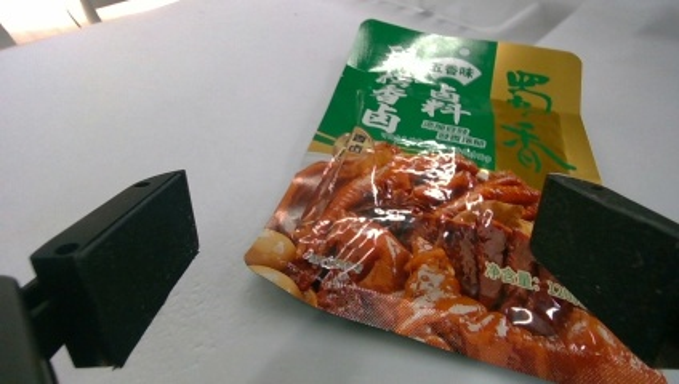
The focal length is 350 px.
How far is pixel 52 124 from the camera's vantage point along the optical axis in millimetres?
237

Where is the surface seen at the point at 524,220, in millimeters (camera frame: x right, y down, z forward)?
(88, 13, 164)

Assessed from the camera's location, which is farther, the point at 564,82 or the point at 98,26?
the point at 98,26

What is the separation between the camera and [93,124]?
0.237 meters

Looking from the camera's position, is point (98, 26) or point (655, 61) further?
point (98, 26)

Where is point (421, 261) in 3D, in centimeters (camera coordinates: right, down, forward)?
(3.5, 3.0, 15.0)

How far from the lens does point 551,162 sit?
0.195m

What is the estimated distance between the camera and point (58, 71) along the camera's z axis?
285mm

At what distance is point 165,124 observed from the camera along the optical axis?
23.7 centimetres

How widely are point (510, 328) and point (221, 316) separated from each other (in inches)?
4.63

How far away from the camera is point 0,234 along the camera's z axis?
0.176m

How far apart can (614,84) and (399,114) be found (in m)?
0.187

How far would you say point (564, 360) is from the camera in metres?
0.129

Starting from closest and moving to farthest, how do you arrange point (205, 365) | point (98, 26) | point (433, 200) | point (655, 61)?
1. point (205, 365)
2. point (433, 200)
3. point (655, 61)
4. point (98, 26)

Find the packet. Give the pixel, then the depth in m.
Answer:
(449, 127), 0.204 m

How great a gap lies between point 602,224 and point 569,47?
1.010 ft

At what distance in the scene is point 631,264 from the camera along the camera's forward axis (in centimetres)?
6.7

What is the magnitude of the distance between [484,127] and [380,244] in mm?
105
